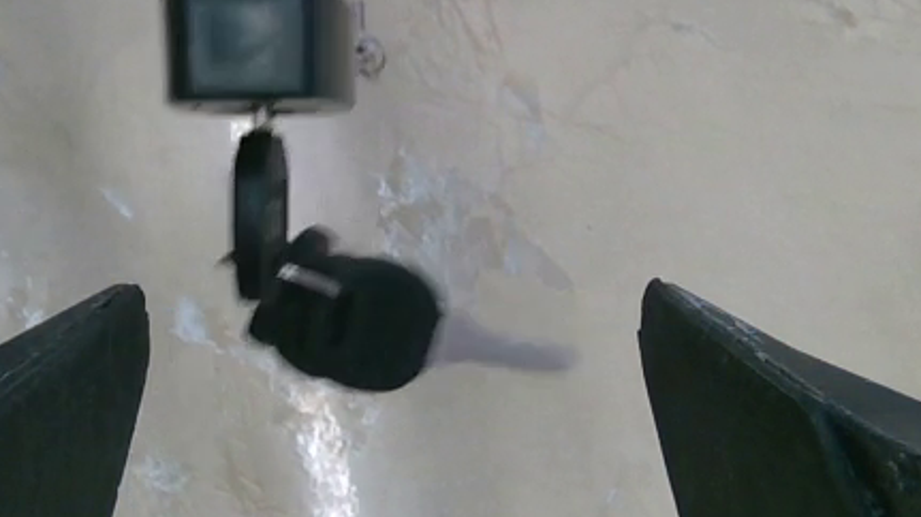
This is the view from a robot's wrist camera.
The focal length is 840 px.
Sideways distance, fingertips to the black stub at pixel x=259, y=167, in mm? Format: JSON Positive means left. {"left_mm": 20}
